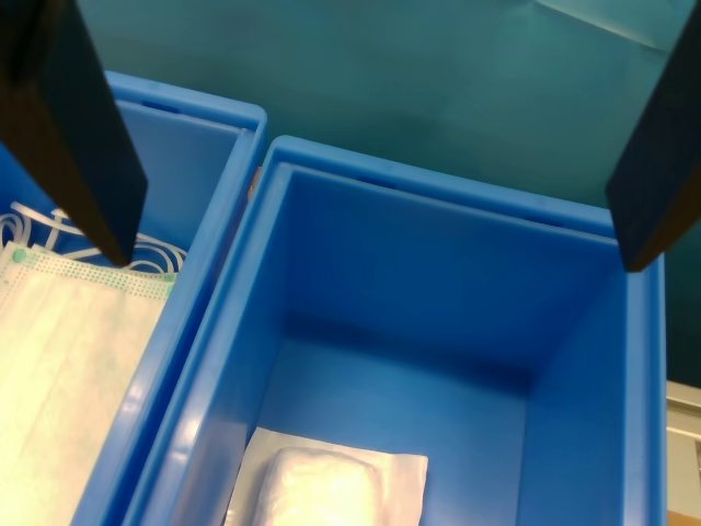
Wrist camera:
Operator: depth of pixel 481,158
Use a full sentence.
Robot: The estimated depth of pixel 481,158 from the camera is 36.7 cm.
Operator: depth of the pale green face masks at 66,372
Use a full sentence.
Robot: The estimated depth of the pale green face masks at 66,372 from the camera is 32.1 cm.
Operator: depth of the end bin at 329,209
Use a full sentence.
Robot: The estimated depth of the end bin at 329,209 from the camera is 28.0 cm.
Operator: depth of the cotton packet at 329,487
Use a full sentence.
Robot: The estimated depth of the cotton packet at 329,487 from the camera is 29.0 cm.
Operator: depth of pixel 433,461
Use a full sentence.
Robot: The estimated depth of pixel 433,461 from the camera is 33.3 cm.
